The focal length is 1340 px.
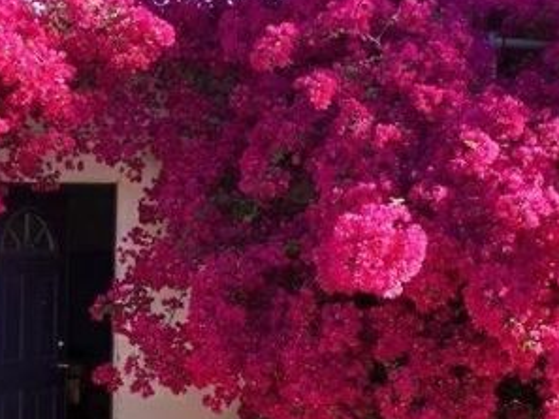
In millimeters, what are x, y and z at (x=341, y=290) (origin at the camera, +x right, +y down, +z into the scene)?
(264, 347, 5817)

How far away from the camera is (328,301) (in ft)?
20.5

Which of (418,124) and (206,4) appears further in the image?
(206,4)

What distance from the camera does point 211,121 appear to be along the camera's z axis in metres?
7.60

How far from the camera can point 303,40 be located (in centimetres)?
702

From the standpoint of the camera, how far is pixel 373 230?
5.66 metres

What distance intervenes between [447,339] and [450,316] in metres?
0.12

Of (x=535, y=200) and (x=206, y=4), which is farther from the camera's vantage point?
(x=206, y=4)

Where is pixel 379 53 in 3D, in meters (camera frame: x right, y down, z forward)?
(0.51, -0.80, 6.99)

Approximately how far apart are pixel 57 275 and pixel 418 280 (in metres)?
3.39

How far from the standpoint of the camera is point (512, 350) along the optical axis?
224 inches

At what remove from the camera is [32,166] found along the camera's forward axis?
743 cm

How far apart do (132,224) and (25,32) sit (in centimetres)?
139

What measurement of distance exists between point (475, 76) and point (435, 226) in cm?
127

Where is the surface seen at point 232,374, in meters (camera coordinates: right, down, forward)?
(-0.22, 0.77, 6.29)

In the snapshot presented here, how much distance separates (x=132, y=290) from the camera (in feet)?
23.8

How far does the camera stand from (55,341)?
28.4 ft

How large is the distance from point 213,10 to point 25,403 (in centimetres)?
278

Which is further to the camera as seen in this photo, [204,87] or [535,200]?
[204,87]

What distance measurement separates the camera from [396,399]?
19.8 ft

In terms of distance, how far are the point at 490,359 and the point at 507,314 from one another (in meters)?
0.31
